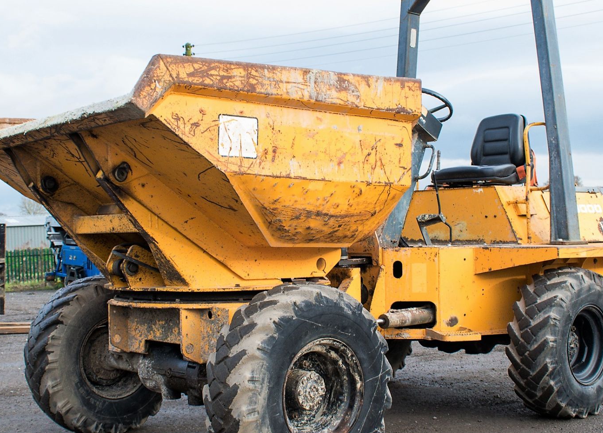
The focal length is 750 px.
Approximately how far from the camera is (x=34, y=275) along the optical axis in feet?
73.7

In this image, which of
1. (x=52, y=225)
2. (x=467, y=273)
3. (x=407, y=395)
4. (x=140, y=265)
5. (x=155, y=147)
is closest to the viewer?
(x=155, y=147)

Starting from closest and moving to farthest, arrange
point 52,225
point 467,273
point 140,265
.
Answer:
point 140,265
point 467,273
point 52,225

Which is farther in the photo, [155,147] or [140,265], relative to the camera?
[140,265]

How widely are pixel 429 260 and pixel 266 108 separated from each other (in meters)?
1.91

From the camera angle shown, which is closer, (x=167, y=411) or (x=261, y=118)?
(x=261, y=118)

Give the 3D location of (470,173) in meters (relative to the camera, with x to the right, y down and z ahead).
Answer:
(1.35, -0.34, 5.94)

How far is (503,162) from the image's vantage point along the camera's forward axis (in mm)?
6532

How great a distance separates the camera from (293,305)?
3.64 meters

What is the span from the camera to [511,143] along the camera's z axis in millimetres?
6388

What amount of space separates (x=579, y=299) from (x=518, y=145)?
1.62 metres

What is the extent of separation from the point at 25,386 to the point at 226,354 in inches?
149

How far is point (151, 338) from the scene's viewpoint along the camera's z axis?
4.12m

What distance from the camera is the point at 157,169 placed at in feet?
12.2

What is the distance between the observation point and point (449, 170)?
6.07m

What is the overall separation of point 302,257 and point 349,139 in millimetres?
788

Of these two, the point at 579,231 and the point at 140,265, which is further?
the point at 579,231

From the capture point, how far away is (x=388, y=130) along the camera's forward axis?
4.11 metres

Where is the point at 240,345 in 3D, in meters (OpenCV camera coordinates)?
(-0.28, 0.60, 3.47)

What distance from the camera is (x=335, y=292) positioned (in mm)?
3879

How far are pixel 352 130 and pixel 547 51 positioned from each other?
7.68ft

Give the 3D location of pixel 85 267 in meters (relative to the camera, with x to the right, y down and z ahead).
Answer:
(-4.81, 1.13, 16.70)

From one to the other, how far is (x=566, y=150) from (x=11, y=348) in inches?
260
